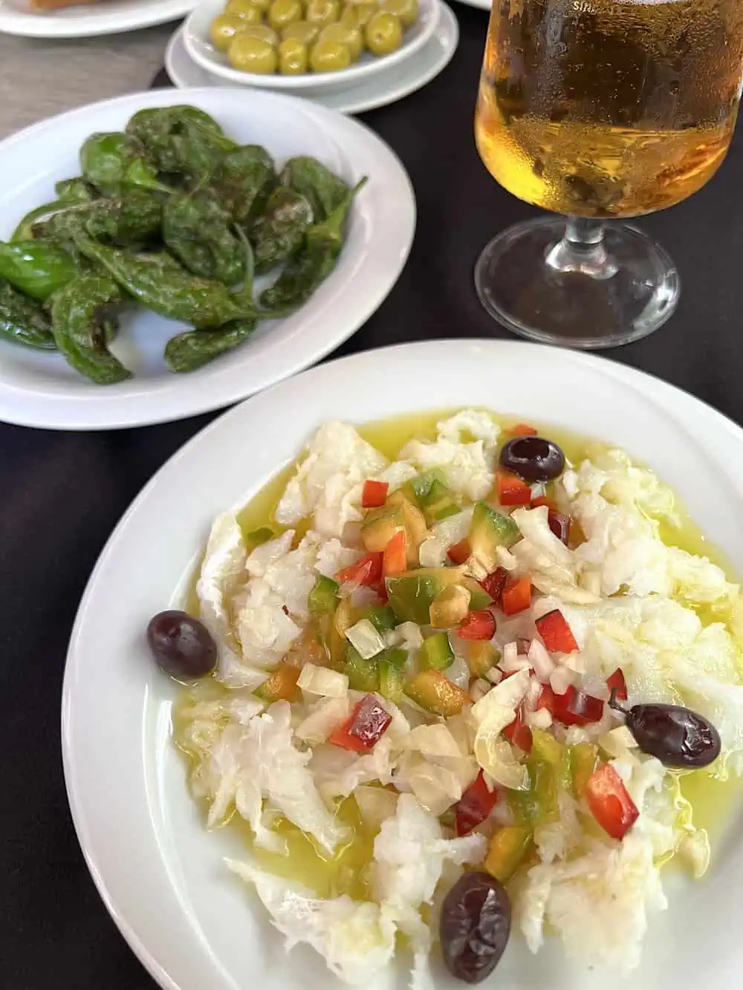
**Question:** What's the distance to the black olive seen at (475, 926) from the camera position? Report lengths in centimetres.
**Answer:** 29.2 cm.

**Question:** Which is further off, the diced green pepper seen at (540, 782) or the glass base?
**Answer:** The glass base, by depth.

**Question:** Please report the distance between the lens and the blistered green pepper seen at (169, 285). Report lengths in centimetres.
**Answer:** It's about 42.7 cm away.

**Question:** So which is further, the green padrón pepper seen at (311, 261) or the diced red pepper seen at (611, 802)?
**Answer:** The green padrón pepper is further away.

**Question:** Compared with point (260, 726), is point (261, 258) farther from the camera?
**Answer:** yes

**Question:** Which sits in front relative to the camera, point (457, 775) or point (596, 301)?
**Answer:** point (457, 775)

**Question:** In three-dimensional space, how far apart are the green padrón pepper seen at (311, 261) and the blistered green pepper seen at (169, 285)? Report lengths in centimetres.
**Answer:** Close to 5.2 cm.

